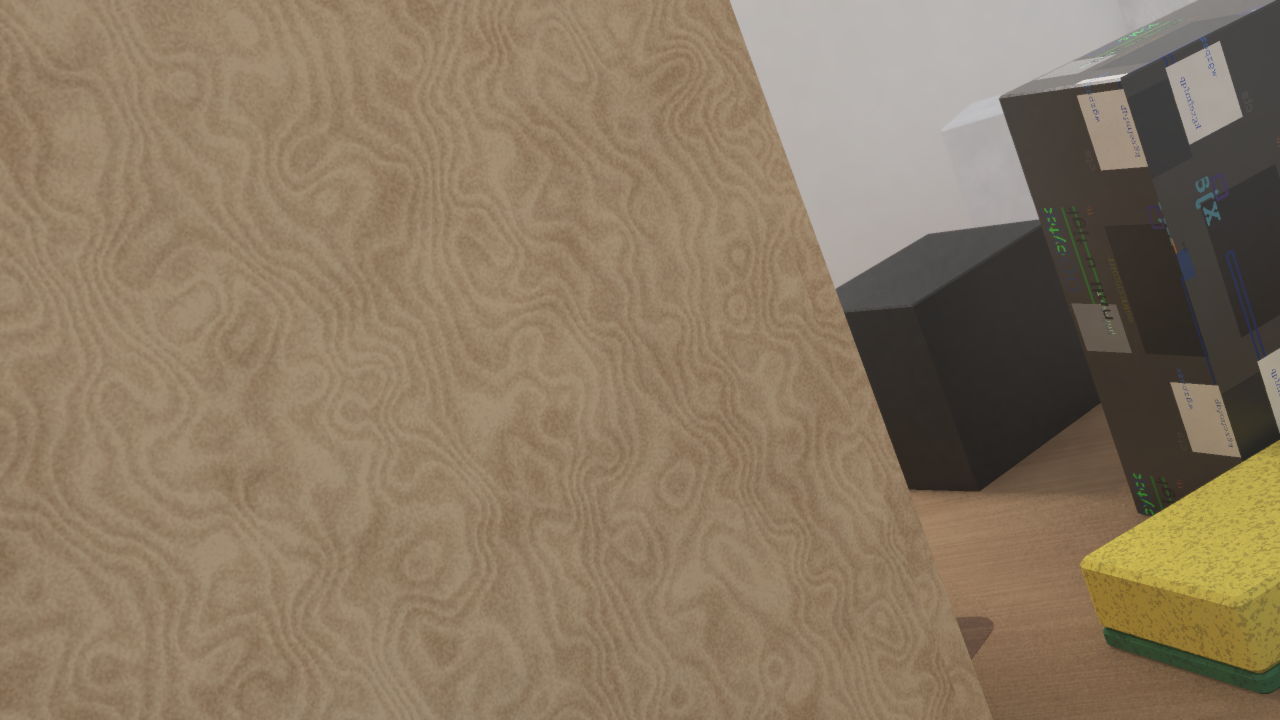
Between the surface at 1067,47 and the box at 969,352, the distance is 370.4 centimetres.
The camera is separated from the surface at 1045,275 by 73.9 centimetres.
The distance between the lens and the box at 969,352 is 71.1 centimetres.
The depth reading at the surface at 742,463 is 39.6 centimetres.
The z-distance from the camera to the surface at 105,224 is 30.9 centimetres.
